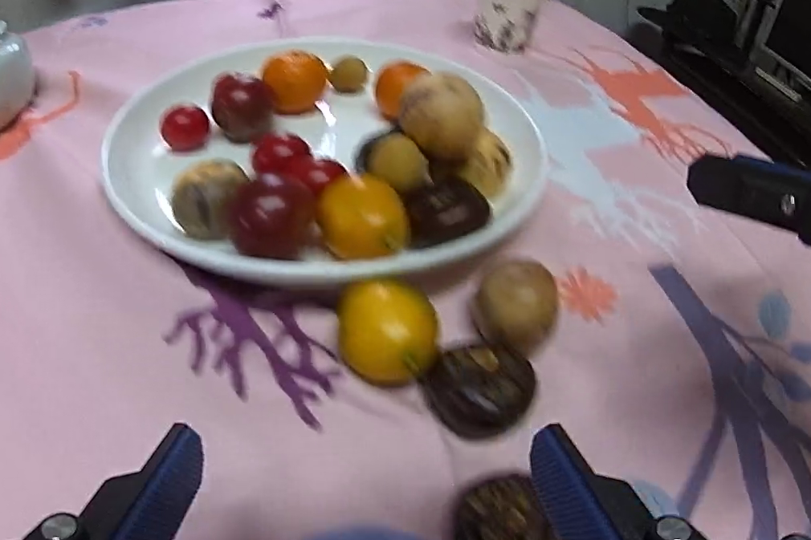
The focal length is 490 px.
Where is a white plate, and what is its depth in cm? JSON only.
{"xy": [139, 168], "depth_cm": 25.4}
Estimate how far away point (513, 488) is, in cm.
15.0
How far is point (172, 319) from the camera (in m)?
0.205
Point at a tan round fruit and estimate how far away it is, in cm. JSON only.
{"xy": [442, 110], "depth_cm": 20.9}
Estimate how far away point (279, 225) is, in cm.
19.8
